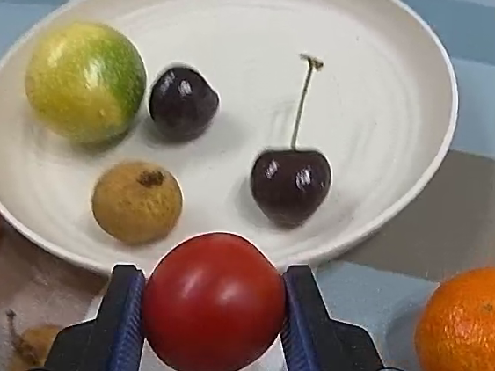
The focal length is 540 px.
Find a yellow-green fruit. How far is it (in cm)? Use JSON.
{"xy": [83, 80], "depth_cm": 19.1}
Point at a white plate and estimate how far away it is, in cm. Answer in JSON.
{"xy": [396, 36], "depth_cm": 23.3}
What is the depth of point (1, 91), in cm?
22.8
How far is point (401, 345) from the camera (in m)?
0.150
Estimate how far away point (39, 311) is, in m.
0.173
